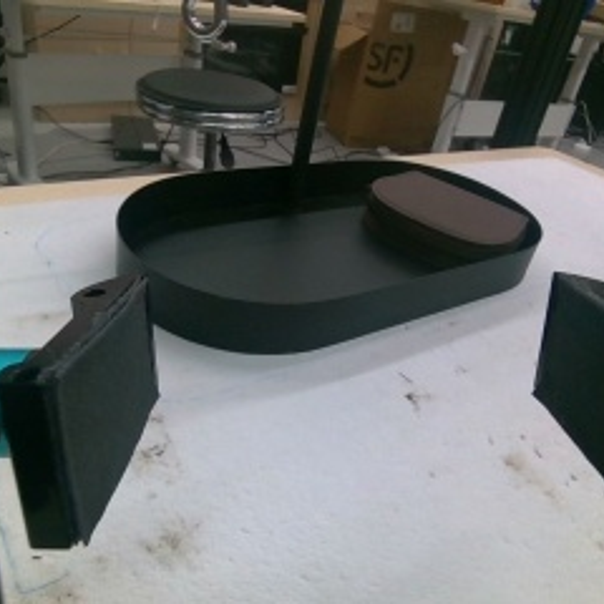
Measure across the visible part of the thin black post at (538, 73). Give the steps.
Physical span ≈ 10.4 cm
Edges: (519, 67), (559, 81)
Span in the image = √((559 − 519)² + (81 − 67)²) = 42 px
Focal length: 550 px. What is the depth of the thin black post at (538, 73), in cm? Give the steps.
Depth = focal length × physical span / span in the image = 550 × 10.4 / 42 = 136.2 cm
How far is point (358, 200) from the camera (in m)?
0.43
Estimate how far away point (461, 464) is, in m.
0.23
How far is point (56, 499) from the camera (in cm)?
7.1
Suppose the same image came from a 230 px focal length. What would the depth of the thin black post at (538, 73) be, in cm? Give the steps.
Depth = focal length × physical span / span in the image = 230 × 10.4 / 42 = 57.0 cm
